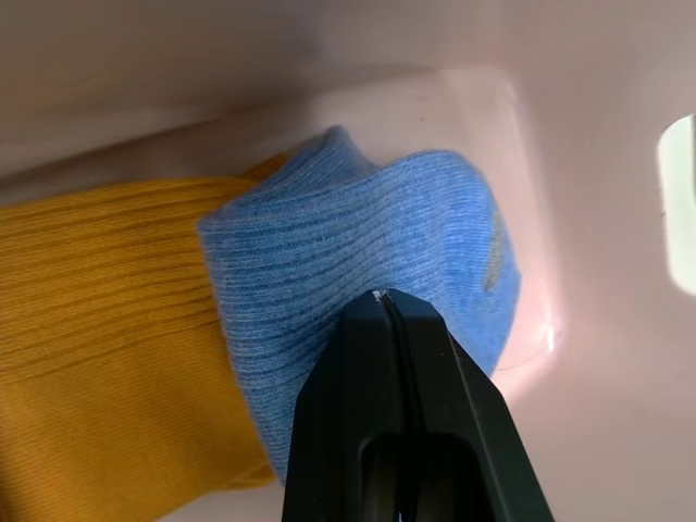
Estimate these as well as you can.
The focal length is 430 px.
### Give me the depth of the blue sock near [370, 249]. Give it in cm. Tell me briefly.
It's 10.0 centimeters away.

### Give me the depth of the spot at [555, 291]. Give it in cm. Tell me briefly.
It's 20.6 centimeters away.

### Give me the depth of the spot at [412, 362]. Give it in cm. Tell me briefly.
It's 6.7 centimeters away.

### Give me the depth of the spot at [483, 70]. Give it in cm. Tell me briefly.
It's 17.0 centimeters away.

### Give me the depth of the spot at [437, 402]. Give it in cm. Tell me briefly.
It's 6.1 centimeters away.

